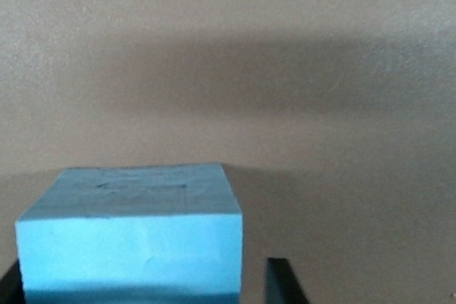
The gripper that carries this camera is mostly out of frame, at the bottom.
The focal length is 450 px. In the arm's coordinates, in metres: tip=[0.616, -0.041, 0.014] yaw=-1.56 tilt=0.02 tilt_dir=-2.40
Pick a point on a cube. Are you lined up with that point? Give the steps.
Cube: at (129, 290)
Going straight down, the gripper lands at: (154, 289)
Error right in the picture ≈ -0.003 m
Error up in the picture ≈ 0.023 m
Picture right, in the arm's axes = (cos(yaw), sin(yaw)) = (cos(-1.56), sin(-1.56)) = (0.011, -1.000)
Picture up, in the arm's axes = (-sin(yaw), cos(yaw)) = (1.000, 0.011)
Move = error right · picture right + error up · picture up = -0.003 · (0.011, -1.000) + 0.023 · (1.000, 0.011) = (0.023, 0.003) m
Goal = tip + move = (0.616, -0.041) + (0.023, 0.003) = (0.639, -0.038) m
Distance to move = √(0.023² + 0.003²) = 0.023 m
Lined up (within 0.02 m)? 0.023 ≥ 0.02, so no
